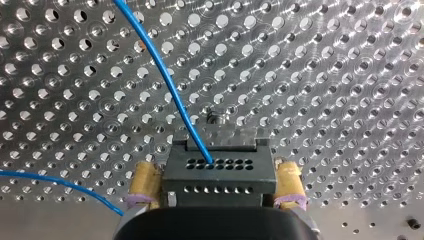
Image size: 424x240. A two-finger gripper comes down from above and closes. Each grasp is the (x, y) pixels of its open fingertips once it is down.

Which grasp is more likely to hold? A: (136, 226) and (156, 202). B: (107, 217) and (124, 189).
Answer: B

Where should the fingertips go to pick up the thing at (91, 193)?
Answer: [[88, 211], [114, 179]]

